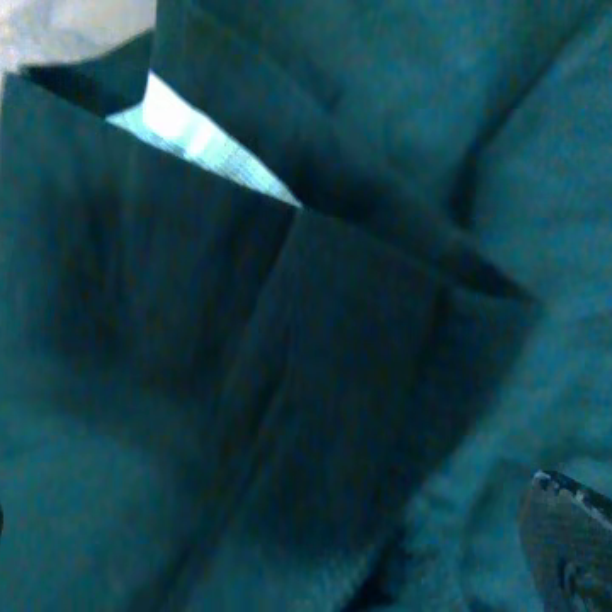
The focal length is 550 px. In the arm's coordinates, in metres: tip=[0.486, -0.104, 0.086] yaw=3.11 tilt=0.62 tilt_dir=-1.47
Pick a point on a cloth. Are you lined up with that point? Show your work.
Cloth: at (286, 383)
Spot straight below the gripper: (283, 455)
Gap right in the image ≈ 0.001 m
Gap up in the image ≈ 0.022 m
Image right, in the arm's axes = (cos(yaw), sin(yaw)) = (cos(3.11), sin(3.11)) = (-1.000, 0.032)
Image up, in the arm's axes = (-sin(yaw), cos(yaw)) = (-0.032, -1.000)
Move = gap right × image right + gap up × image up = 0.001 × (-1.000, 0.032) + 0.022 × (-0.032, -1.000) = (-0.002, -0.022) m
New position = tip + move = (0.486, -0.104) + (-0.002, -0.022) = (0.484, -0.126) m
Length of the move = √((-0.002)² + (-0.022)²) = 0.022 m
Lined up (within 0.02 m)? 0.022 ≥ 0.02, so no
